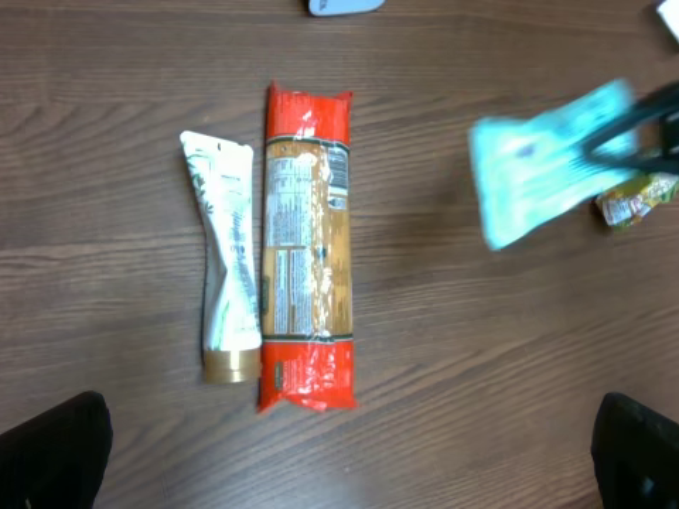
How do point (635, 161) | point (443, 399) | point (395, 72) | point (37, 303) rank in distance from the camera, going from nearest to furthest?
point (635, 161)
point (37, 303)
point (443, 399)
point (395, 72)

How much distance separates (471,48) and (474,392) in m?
0.391

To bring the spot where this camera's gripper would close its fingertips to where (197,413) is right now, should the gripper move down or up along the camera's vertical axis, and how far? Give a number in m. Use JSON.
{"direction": "down", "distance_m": 0.105}

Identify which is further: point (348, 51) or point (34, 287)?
point (348, 51)

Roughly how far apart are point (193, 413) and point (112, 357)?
8.4cm

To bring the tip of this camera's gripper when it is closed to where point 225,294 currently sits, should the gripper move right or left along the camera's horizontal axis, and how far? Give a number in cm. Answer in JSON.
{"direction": "left", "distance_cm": 9.2}

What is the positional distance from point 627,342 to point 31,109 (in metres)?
0.672

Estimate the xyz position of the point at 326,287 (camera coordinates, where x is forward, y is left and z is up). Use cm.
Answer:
(41.2, 1.2, -3.0)

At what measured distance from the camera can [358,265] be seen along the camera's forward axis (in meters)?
0.462

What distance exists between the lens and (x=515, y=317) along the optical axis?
1.662 ft

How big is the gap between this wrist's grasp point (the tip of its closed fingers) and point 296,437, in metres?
0.357

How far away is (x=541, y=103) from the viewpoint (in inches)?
21.86

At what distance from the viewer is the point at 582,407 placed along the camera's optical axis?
0.517 meters

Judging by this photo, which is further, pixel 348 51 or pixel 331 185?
pixel 348 51

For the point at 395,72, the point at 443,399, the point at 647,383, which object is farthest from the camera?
the point at 647,383

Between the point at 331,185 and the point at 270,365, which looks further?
the point at 331,185

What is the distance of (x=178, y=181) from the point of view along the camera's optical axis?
16.61 inches

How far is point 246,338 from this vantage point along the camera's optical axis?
378 mm

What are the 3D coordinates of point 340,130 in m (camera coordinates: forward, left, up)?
(0.438, -0.001, 0.118)

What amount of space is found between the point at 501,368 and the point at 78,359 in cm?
41.0

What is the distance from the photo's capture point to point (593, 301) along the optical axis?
54.0 centimetres

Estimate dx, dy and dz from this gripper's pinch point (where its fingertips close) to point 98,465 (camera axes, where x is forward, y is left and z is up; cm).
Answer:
(-0.3, 4.9, -0.9)

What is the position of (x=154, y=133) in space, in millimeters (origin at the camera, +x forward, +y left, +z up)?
(421, 169, 111)

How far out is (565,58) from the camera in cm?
57.6

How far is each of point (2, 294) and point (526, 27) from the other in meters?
0.627

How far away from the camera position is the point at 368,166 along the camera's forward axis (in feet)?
1.569

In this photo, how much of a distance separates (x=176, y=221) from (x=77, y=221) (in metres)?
0.081
